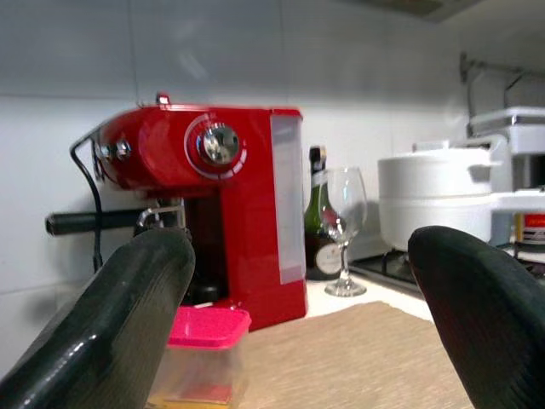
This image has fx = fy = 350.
Relative to the camera, is pixel (402, 43) nearer than the container at (205, 359)? Answer yes or no.
Answer:
No.
What's the distance from my viewpoint to the dark bottle at (317, 214)? Reply in plain English.
Answer:
The dark bottle at (317, 214) sits about 611mm away.
Of pixel (530, 232) and pixel (114, 36), which lies nearer to the camera? Reply in plain English.
Answer:
Going with pixel (114, 36).
Of pixel (462, 285) and pixel (109, 220), which one is farther from the camera? Reply in plain English.
Answer:
Probably pixel (109, 220).
The container at (205, 359) from pixel (374, 323), distance? Reply in plain English.
Answer:
Somewhere around 236mm.
